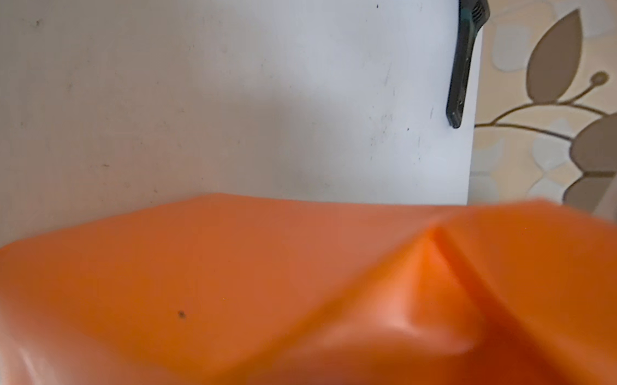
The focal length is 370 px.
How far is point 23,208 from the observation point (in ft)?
0.399

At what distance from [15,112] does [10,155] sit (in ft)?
0.049

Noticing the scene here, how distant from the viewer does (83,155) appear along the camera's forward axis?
0.461ft

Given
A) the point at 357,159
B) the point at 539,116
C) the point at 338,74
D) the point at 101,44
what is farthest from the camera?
the point at 539,116

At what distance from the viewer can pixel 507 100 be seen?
0.643 meters

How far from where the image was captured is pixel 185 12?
182 millimetres

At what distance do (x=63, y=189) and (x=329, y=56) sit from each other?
0.209m

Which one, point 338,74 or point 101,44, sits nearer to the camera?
point 101,44

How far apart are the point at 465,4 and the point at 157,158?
0.448 m

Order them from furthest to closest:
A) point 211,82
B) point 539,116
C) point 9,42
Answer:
point 539,116, point 211,82, point 9,42

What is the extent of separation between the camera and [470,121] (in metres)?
0.583

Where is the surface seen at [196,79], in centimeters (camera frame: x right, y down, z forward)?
(-5.9, -5.4, 18.8)

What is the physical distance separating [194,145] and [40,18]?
0.268ft

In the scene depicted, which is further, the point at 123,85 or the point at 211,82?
the point at 211,82

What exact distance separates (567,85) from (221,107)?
1.867 ft

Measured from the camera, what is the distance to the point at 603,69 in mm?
585

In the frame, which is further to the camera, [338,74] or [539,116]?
[539,116]

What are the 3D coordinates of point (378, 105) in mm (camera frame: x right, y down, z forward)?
(57, -69, 353)

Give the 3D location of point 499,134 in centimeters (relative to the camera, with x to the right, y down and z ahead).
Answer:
(28.4, -7.7, 65.0)

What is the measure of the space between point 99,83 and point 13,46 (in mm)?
32

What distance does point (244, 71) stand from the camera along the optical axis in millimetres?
216

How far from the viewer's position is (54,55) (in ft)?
0.432

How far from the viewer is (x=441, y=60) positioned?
1.541 feet
